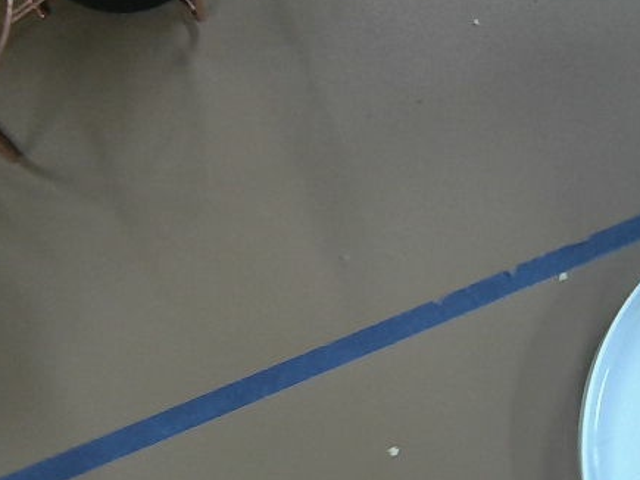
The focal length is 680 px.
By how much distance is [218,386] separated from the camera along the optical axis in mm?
253

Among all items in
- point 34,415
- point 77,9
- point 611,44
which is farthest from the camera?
point 611,44

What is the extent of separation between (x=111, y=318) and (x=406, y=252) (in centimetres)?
11.5

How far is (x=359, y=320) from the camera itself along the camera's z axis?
263 millimetres

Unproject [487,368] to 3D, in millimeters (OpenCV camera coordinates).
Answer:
(66, 51, 265)

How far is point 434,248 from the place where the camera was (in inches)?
10.64

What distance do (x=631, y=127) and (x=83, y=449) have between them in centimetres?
25.2

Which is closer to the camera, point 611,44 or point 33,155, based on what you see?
point 33,155

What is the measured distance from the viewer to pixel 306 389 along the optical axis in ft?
0.841

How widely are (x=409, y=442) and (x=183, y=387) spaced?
0.088 m

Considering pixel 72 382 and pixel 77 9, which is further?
pixel 77 9

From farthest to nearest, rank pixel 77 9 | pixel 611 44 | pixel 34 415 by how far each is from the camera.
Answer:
pixel 611 44, pixel 77 9, pixel 34 415

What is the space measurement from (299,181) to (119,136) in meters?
0.070

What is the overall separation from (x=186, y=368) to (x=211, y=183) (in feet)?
0.233

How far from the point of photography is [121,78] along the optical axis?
269 millimetres

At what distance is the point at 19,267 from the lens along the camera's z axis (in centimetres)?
25.4

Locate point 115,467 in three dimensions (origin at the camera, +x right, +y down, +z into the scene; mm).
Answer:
(-74, 82, 245)

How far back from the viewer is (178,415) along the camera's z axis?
0.250 m

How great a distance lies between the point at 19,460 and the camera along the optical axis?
24.3 centimetres

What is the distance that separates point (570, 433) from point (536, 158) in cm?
11.2

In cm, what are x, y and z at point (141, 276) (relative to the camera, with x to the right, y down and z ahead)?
(-6.6, 1.4, 25.7)

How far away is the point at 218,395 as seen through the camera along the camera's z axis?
0.830 ft

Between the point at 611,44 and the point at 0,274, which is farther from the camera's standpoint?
the point at 611,44
